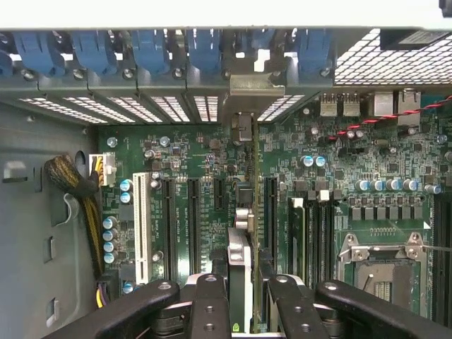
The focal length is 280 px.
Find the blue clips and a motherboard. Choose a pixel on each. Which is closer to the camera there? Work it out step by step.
Blue clips: at (151, 49), depth ≈ 9.9 cm
Motherboard: at (205, 212), depth ≈ 22.6 cm
Comparison: 9.9 < 22.6
Closer to the camera: blue clips
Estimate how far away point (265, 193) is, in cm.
22.3
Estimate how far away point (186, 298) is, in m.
0.100
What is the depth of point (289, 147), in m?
0.226
